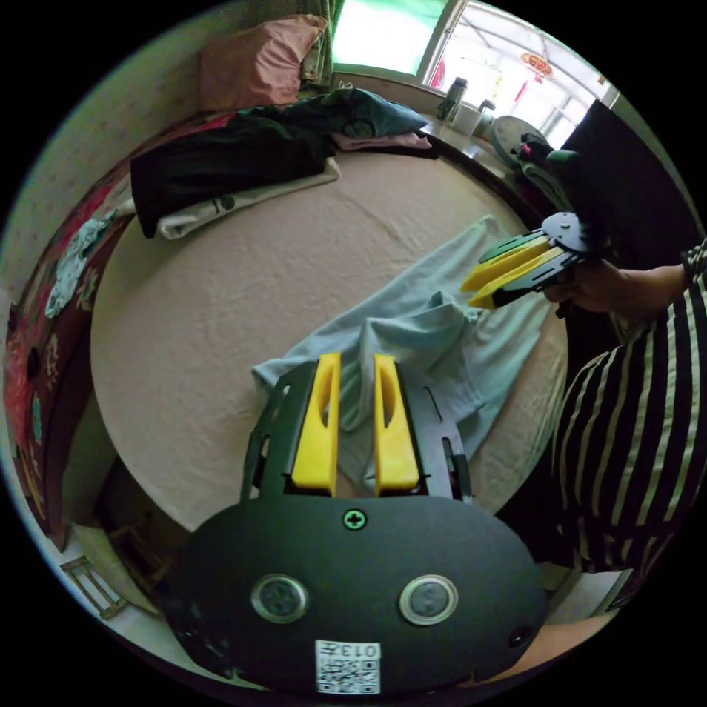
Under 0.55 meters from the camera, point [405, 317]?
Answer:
yes
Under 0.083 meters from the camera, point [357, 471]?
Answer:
no
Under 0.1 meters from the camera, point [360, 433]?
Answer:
no
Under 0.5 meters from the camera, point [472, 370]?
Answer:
yes
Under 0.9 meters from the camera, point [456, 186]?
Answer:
yes
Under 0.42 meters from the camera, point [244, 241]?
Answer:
yes
